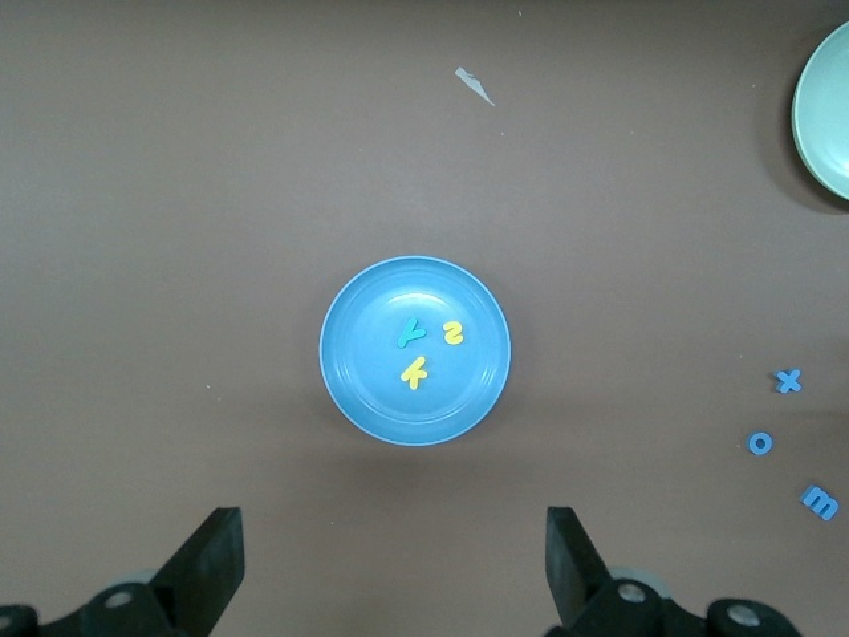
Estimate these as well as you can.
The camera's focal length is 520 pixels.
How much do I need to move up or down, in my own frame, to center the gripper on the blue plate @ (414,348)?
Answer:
3 mm up.
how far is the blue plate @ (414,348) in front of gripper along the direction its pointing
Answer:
384 mm.
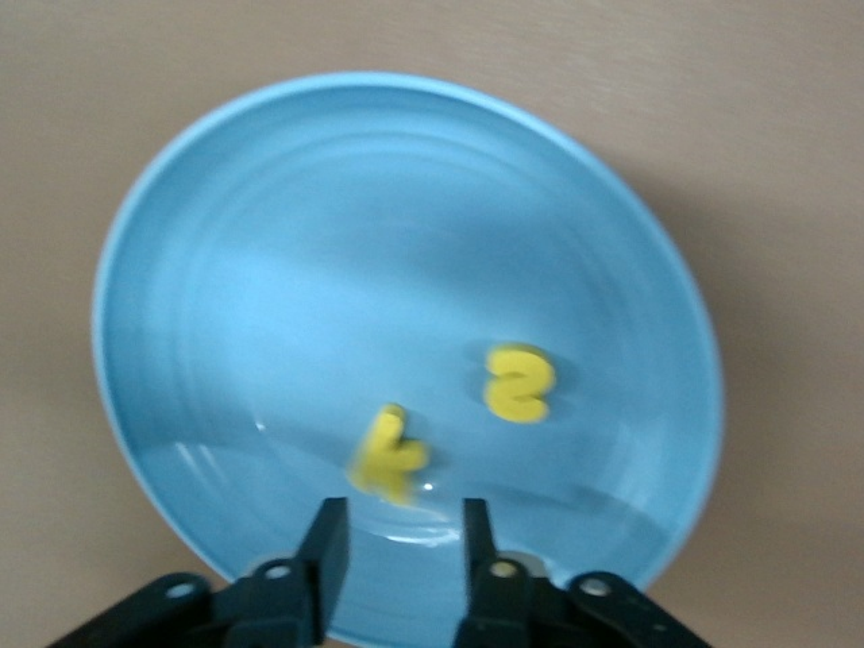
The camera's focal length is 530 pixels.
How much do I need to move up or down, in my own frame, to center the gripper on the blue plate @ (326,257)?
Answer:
85 mm up.
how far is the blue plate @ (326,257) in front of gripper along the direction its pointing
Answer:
7 mm.
